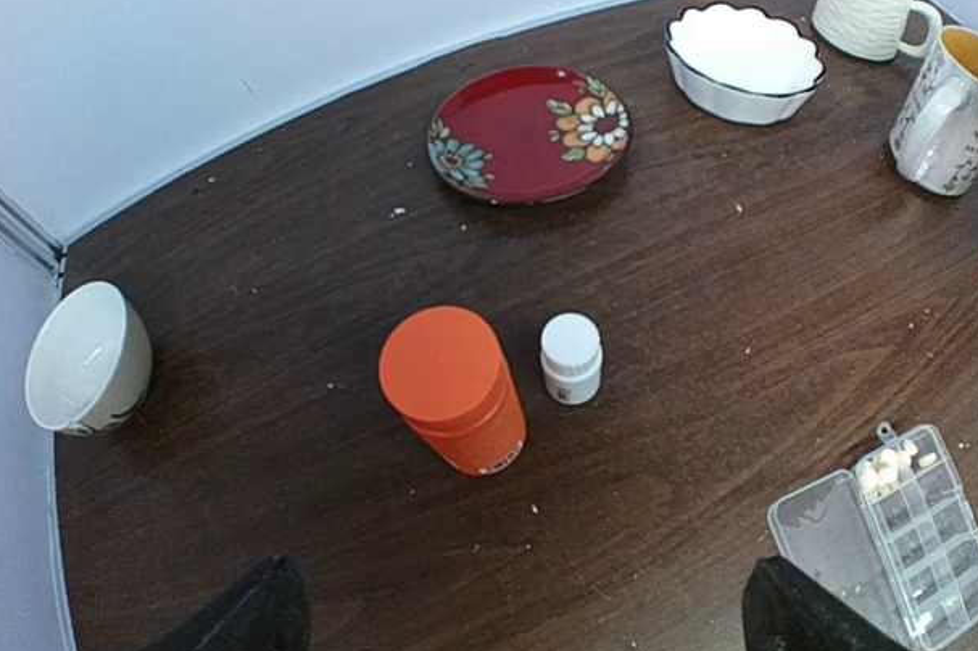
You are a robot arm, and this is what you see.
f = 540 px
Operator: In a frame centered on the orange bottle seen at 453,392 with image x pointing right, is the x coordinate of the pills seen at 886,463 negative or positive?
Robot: positive
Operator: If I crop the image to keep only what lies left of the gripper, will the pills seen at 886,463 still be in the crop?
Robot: no
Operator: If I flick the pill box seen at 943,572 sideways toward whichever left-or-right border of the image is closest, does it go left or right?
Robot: right
